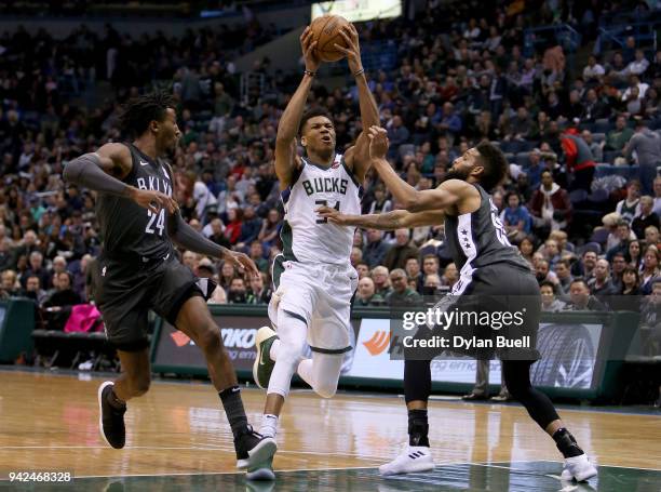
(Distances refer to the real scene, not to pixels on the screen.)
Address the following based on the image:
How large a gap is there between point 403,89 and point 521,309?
1848 centimetres

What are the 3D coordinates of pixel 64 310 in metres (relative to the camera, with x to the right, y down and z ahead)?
(-4.67, 1.14, 19.81)

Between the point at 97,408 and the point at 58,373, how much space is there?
6.75 meters

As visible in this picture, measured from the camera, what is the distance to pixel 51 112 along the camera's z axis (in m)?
34.7

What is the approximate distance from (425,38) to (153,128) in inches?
808

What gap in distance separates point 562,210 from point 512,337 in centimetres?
1061

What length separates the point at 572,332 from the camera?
1382cm

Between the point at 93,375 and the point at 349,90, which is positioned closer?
the point at 93,375

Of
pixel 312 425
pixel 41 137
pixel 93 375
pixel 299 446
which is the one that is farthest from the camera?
pixel 41 137

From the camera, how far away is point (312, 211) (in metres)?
7.84

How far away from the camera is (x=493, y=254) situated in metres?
7.22

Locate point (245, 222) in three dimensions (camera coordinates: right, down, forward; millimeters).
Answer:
(-1566, -439, 20875)

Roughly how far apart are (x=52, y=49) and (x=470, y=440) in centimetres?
2987

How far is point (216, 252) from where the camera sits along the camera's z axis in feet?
25.3

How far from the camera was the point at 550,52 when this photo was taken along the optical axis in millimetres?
22078

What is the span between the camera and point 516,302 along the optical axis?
7145 mm

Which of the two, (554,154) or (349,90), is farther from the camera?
(349,90)

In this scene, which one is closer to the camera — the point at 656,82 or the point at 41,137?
the point at 656,82

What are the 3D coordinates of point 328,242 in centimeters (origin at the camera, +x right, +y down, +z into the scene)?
(-1, -2, 782)

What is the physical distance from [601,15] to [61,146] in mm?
14586

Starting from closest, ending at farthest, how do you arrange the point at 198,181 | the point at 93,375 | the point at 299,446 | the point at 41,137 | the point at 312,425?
the point at 299,446, the point at 312,425, the point at 93,375, the point at 198,181, the point at 41,137

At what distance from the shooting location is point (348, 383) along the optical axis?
619 inches

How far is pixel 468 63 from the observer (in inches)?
958
